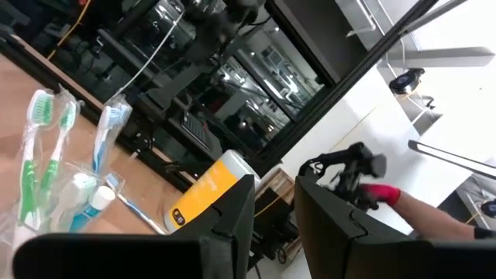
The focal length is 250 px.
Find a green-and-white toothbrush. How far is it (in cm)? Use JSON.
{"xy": [67, 119], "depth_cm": 26.3}
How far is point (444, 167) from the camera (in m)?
3.342
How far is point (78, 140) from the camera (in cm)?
53.9
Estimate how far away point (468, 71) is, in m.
2.577
